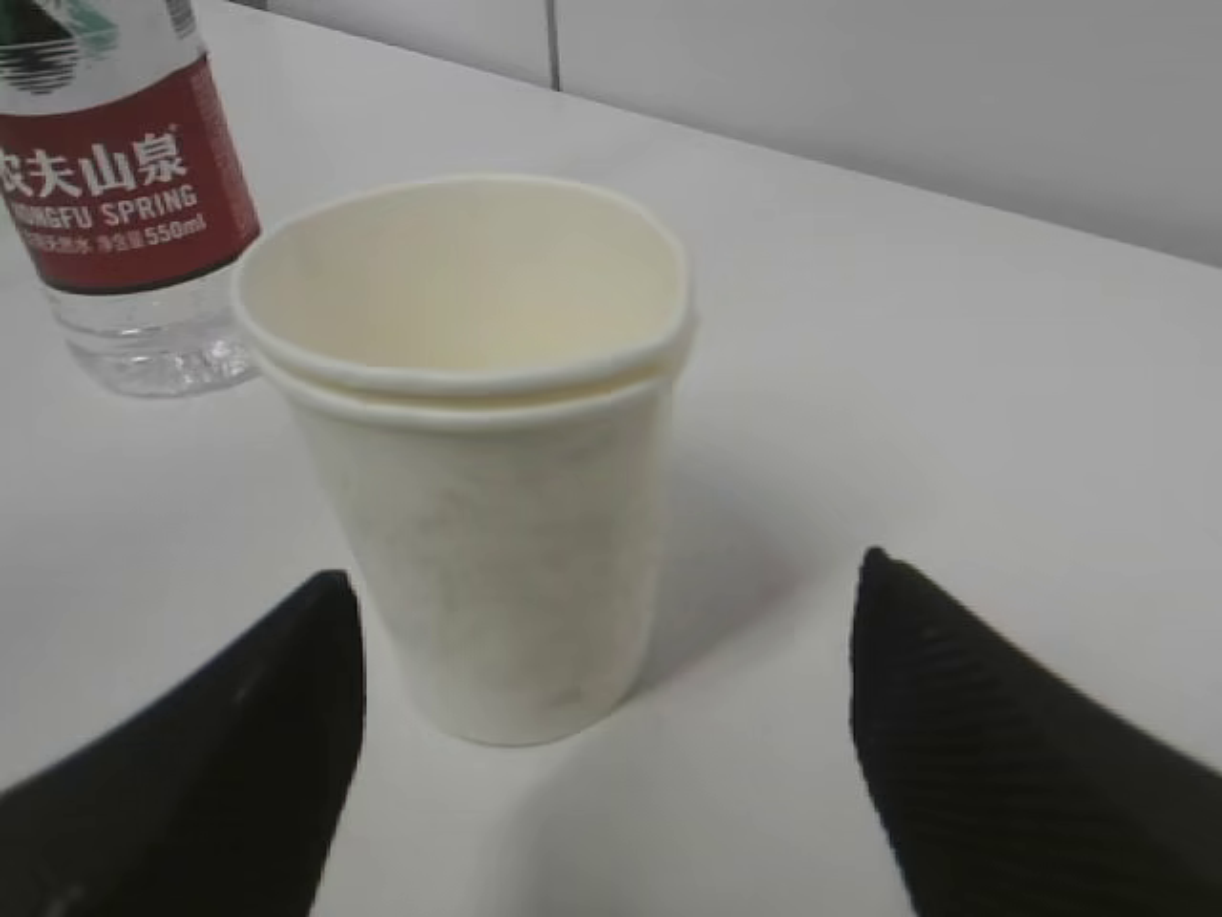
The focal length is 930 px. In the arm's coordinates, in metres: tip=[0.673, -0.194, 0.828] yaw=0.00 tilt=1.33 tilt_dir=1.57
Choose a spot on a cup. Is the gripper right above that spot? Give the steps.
Cup: pixel (478, 478)
Where the gripper would land: (600, 872)
Error right in the image ≈ -0.019 m
Error up in the image ≈ 0.027 m
Image right, in the arm's axes = (cos(yaw), sin(yaw)) = (cos(0.00), sin(0.00)) = (1.000, 0.000)
Image up, in the arm's axes = (-sin(yaw), cos(yaw)) = (0.000, 1.000)
Move = error right × image right + error up × image up = -0.019 × (1.000, 0.000) + 0.027 × (0.000, 1.000) = (-0.019, 0.027) m
Goal = tip + move = (0.673, -0.194) + (-0.019, 0.027) = (0.654, -0.167) m
Length of the move = √((-0.019)² + 0.027²) = 0.033 m
Lined up (within 0.02 m)? 0.033 ≥ 0.02, so no
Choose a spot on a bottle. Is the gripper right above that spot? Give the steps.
Bottle: pixel (126, 193)
Where the gripper would land: (600, 872)
Error right in the image ≈ -0.122 m
Error up in the image ≈ 0.154 m
Image right, in the arm's axes = (cos(yaw), sin(yaw)) = (cos(0.00), sin(0.00)) = (1.000, 0.000)
Image up, in the arm's axes = (-sin(yaw), cos(yaw)) = (0.000, 1.000)
Move = error right × image right + error up × image up = -0.122 × (1.000, 0.000) + 0.154 × (0.000, 1.000) = (-0.122, 0.154) m
Goal = tip + move = (0.673, -0.194) + (-0.122, 0.154) = (0.551, -0.040) m
Length of the move = √((-0.122)² + 0.154²) = 0.196 m
Lined up (within 0.02 m)? 0.196 ≥ 0.02, so no
